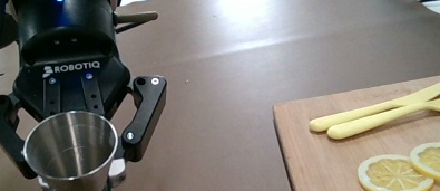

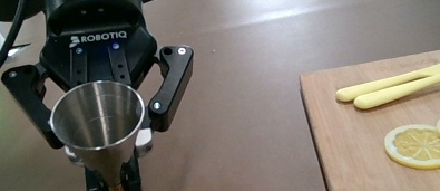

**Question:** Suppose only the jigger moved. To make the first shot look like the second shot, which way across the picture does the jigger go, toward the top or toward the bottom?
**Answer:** toward the top

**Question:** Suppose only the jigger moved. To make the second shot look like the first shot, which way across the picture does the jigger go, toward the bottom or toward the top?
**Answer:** toward the bottom

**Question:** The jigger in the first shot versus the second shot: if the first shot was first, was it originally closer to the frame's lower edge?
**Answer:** yes

